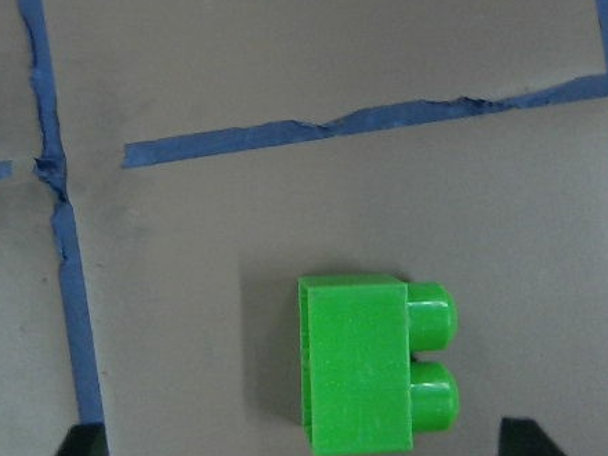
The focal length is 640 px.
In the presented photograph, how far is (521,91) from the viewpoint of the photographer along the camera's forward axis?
0.278 metres

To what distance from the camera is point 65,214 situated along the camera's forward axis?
25.8 centimetres

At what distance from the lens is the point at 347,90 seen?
0.269 meters

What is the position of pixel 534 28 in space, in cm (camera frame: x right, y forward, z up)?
(9.7, 27.7, 8.4)

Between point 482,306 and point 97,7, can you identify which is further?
point 482,306

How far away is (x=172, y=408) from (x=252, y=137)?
0.387 ft

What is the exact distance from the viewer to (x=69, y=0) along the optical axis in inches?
9.97

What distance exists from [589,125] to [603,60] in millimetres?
28

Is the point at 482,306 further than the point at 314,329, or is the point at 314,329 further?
the point at 482,306

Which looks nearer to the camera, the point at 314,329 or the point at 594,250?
the point at 314,329

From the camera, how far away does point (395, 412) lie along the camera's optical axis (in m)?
0.242

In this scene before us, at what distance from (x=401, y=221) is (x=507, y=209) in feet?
0.150

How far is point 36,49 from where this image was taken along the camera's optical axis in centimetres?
25.3

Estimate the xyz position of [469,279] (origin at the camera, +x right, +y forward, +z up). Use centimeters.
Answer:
(6.9, 27.9, -2.2)

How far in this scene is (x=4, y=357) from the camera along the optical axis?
0.259 metres

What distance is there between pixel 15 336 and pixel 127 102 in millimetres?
107

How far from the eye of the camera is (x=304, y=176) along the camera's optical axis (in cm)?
26.9

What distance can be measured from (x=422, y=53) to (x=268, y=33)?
0.065 m

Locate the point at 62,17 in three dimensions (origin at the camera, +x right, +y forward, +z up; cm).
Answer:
(-9.8, 25.3, 8.6)

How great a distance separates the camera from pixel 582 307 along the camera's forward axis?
0.937 feet

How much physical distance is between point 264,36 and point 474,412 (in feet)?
0.595
